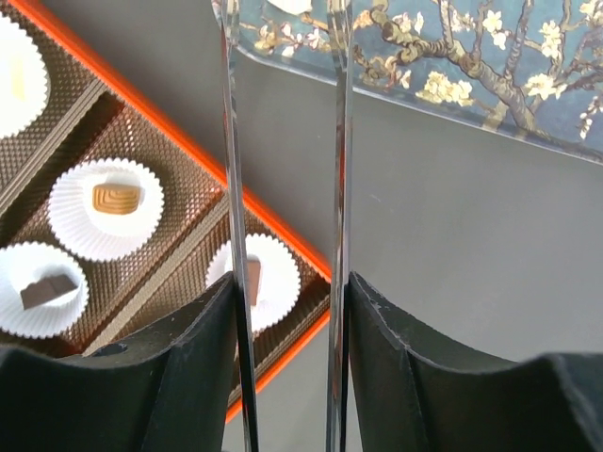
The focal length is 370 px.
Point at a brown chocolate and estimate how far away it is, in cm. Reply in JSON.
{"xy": [44, 291], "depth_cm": 26.4}
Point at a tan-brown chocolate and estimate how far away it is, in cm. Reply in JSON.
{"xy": [111, 198], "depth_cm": 25.1}
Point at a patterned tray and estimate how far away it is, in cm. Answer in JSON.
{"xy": [512, 68], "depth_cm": 28.5}
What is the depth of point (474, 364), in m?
0.062
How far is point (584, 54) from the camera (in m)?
0.289
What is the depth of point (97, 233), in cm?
26.5
